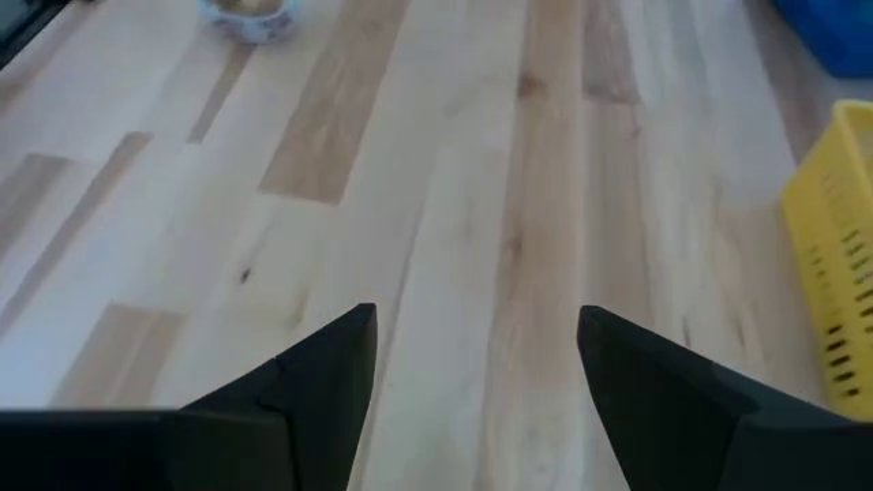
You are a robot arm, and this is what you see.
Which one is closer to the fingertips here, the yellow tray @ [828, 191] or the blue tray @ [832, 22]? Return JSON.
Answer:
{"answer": "yellow tray"}
